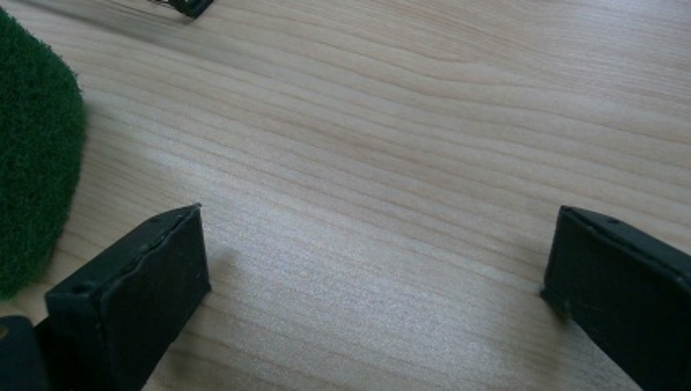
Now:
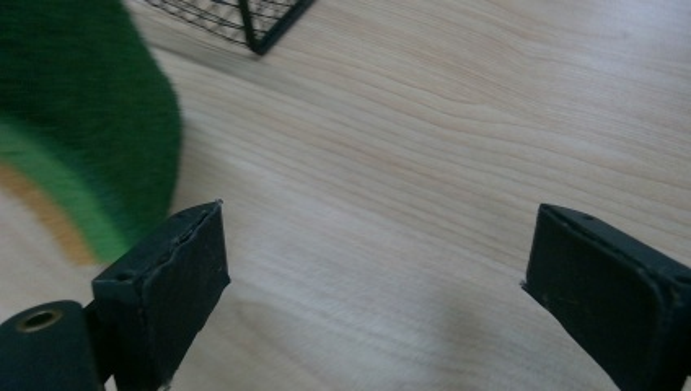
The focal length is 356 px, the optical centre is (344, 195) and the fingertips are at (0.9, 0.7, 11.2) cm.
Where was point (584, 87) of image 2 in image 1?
[604, 32]
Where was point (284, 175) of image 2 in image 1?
[218, 169]
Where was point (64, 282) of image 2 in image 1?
out of view
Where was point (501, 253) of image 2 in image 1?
[508, 257]
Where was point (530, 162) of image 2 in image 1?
[540, 132]
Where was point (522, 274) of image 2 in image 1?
[538, 279]
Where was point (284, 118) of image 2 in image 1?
[220, 94]
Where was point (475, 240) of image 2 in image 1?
[472, 242]
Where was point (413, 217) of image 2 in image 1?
[388, 216]
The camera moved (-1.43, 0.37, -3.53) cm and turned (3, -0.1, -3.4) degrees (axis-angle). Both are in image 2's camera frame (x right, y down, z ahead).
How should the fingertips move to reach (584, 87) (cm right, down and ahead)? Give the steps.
Match in image 1: (604, 32)
Lens distortion: small
With the camera's turn undone = (604, 32) rotated by (-3, 0.1, 3.4) degrees = (608, 69)
Disparity in x = 608 - 584 = 24 px
Pixels from centre = 608 - 344 = 264 px
Depth = (focal length × move right - pixels from centre × move ahead) / disparity = (356 × (-1.43) - 264 × (-3.53)) / 24 = (-509.08 - (-931.92)) / 24 = 422.84 / 24 = 17.6 cm
Right of the camera = (x - centre x) × depth / focal length = (584 - 344) × 17.6 / 356 = 11.9 cm
Down from the camera = (y - centre y) × depth / focal length = (87 - 195) × 17.6 / 356 = -5.3 cm
Offset = (right, down, depth) - fingertips = (11.9, -5.3, 17.6) - (0.9, 0.7, 11.2) = (11.0, -6.0, 6.4) cm
Would the fingertips close on that exact spot? no
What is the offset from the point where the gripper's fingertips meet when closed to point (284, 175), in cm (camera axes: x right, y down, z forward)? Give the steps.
Match in image 1: (218, 169)
Lens distortion: small
With the camera's turn undone = (218, 169) rotated by (-3, 0.1, 3.4) degrees = (220, 180)
Disparity in x = 220 - 284 = -64 px
Pixels from centre = 220 - 344 = -124 px
Depth = (focal length × move right - pixels from centre × move ahead) / disparity = (356 × (-1.43) - (-124) × (-3.53)) / (-64) = (-509.08 - 437.72) / (-64) = -946.8 / (-64) = 14.8 cm
Right of the camera = (x - centre x) × depth / focal length = (284 - 344) × 14.8 / 356 = -2.5 cm
Down from the camera = (y - centre y) × depth / focal length = (175 - 195) × 14.8 / 356 = -0.8 cm
Offset = (right, down, depth) - fingertips = (-2.5, -0.8, 14.8) - (0.9, 0.7, 11.2) = (-3.4, -1.5, 3.6) cm
Would the fingertips close on that exact spot? no
